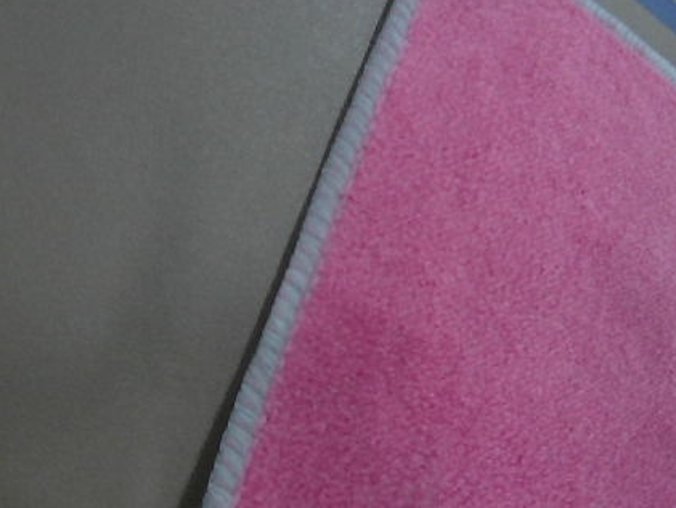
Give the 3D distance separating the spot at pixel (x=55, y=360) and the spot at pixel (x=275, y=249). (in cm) Straight line: 5.3 centimetres.
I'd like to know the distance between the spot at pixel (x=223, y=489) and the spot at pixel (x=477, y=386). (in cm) Around 7.1 centimetres, point to point.
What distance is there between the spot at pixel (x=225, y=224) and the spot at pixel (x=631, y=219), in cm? 12.5 centimetres or so.
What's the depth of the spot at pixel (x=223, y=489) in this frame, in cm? The depth is 15.8 centimetres.
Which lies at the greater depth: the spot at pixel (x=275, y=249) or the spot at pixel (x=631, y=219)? My answer is the spot at pixel (x=631, y=219).
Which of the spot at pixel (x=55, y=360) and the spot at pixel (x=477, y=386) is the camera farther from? The spot at pixel (x=477, y=386) is more distant.
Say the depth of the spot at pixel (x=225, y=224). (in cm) I'd say 16.4 centimetres.
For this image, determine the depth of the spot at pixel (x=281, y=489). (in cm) That's 16.4 centimetres.
